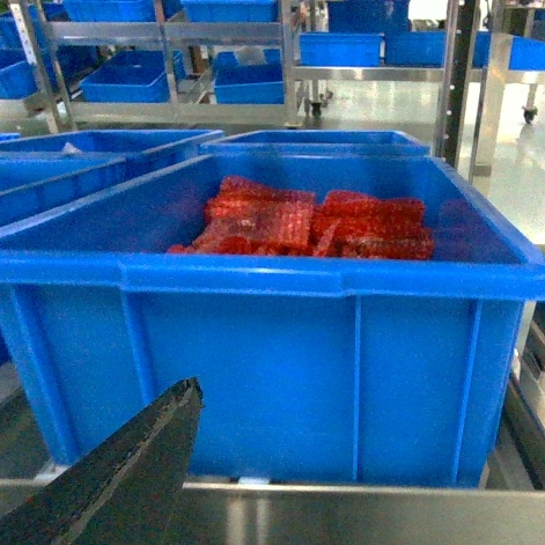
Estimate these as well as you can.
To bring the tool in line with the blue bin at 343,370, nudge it left.
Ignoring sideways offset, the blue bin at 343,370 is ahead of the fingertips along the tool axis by 136 millimeters.
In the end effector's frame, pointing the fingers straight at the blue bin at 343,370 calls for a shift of 10 millimeters to the left and 109 millimeters down.
